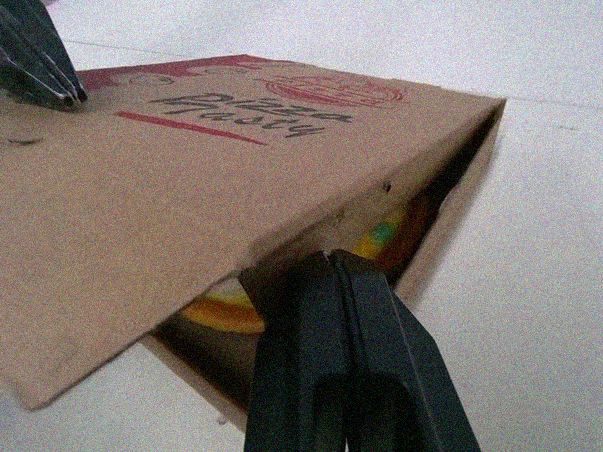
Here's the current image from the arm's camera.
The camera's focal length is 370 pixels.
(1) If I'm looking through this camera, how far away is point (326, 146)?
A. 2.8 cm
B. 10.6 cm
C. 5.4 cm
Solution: B
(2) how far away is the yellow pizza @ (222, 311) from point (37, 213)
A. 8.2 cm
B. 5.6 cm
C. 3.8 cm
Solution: A
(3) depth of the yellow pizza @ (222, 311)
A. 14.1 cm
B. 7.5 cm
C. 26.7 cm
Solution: A
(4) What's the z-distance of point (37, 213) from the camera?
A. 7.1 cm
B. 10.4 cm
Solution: A
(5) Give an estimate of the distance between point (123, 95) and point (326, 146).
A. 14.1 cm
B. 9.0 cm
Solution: B
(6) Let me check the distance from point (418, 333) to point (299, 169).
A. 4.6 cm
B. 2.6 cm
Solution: A
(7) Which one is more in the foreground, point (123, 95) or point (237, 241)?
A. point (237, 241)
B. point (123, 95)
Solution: A
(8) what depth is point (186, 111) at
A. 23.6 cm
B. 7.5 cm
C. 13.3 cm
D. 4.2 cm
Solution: C
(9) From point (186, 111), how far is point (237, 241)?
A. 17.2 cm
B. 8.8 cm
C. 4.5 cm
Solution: B
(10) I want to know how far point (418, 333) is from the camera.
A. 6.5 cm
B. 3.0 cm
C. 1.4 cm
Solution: A
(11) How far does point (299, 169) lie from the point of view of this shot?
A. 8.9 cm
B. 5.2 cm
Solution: A
